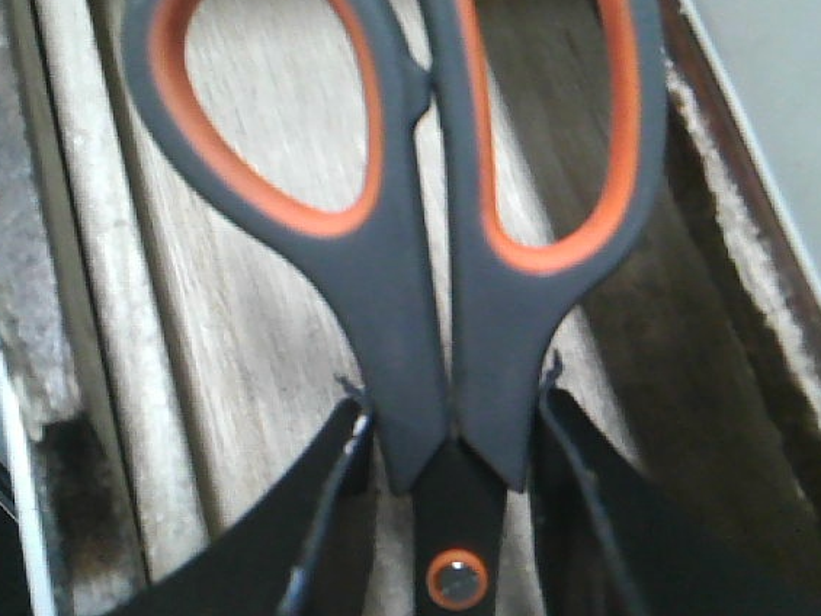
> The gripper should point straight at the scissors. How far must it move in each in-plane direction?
Right: 0.0 in / up: 0.5 in
